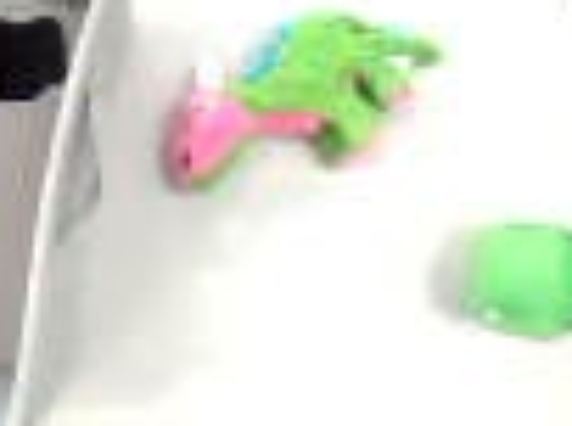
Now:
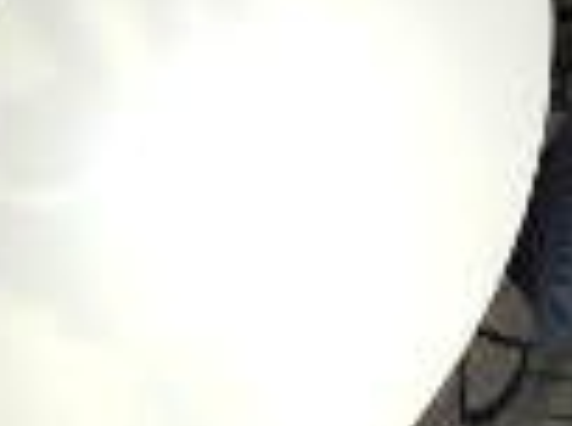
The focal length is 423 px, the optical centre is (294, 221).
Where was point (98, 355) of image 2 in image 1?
[401, 422]
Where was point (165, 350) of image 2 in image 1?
[429, 423]
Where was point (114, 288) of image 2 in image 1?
[414, 389]
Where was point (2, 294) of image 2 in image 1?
[370, 389]
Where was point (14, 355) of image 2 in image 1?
[367, 419]
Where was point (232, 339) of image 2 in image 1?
[458, 420]
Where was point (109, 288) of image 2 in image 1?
[412, 389]
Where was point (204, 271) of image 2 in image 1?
[451, 384]
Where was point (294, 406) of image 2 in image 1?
out of view
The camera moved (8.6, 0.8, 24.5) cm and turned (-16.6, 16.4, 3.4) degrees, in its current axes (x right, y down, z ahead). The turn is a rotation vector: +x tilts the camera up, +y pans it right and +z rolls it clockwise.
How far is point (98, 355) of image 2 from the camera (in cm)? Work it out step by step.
Match in image 1: (401, 422)
Lens distortion: too large to triangulate
Depth by eye ≈ 18.3 cm
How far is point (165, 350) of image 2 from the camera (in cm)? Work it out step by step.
Match in image 1: (429, 423)
Lens distortion: too large to triangulate
Depth by eye ≈ 20.3 cm
